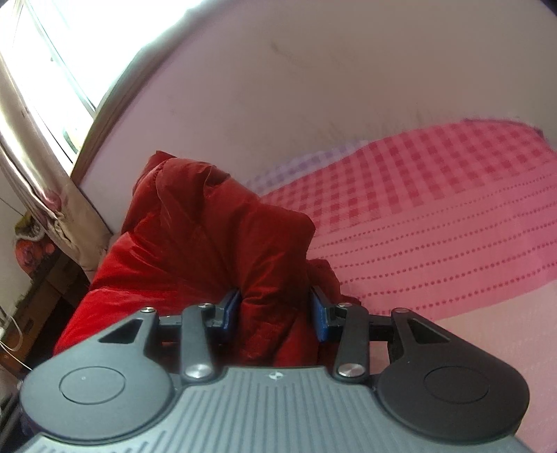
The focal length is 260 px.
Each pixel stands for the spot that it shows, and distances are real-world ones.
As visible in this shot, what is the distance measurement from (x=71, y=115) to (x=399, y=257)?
1.16 metres

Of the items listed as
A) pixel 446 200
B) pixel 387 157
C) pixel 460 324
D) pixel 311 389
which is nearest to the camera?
pixel 311 389

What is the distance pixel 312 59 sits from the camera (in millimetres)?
369

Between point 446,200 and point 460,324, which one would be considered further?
point 446,200

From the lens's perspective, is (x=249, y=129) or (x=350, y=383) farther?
(x=249, y=129)

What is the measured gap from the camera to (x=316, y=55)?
1.190 ft

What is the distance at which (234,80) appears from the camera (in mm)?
434

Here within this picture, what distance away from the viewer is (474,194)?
227mm

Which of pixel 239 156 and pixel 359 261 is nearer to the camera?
pixel 359 261

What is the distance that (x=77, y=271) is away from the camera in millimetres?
1120

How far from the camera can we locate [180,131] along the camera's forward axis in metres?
0.55

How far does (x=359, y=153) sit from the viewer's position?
417 mm

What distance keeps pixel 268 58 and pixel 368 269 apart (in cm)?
39.2

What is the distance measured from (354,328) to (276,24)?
1.551 ft

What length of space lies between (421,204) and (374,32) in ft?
0.94

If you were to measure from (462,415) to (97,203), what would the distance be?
1197 millimetres

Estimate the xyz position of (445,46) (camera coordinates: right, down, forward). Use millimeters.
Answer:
(259, -296, 263)

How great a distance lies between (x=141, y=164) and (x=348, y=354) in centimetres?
76.4

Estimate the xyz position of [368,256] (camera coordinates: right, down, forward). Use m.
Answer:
(0.093, 0.023, 0.263)

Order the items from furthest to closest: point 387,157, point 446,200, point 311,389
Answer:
point 387,157 > point 446,200 > point 311,389

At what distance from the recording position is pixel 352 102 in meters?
0.40

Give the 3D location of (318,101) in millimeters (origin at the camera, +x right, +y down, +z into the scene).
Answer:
(68, -239, 420)

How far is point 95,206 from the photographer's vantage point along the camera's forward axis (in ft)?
3.04
